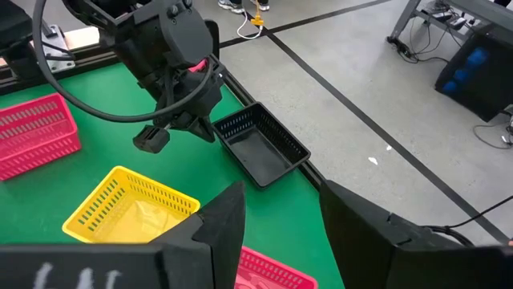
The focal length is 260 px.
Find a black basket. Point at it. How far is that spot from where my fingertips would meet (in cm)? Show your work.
Where the fingertips would meet: at (281, 190), depth ≈ 10.9 cm
Black basket: at (260, 143), depth ≈ 50.9 cm
Ahead = object depth - fingertip depth = 50.9 - 10.9 = 40.0 cm
Right of the fingertips ≈ -0.2 cm
Down from the fingertips ≈ -2.3 cm
Total distance = sqrt(ahead^2 + right^2 + down^2) = sqrt(40.0^2 + (-0.2)^2 + (-2.3)^2) = 40.1 cm
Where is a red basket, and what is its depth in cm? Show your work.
Position in the image: (38, 127)
Edge pixels: (23, 102), (42, 165)
Size in pixels = sqrt((42 - 23)^2 + (165 - 102)^2) = 66 px
True size ≈ 11.7 cm
Depth = focal length * true size / size in pixels = 260 * 11.7 / 66 = 46.1 cm
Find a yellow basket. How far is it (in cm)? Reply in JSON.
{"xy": [132, 208], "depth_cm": 41.3}
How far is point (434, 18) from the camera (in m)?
2.108
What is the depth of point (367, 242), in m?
0.069
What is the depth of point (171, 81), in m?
0.327
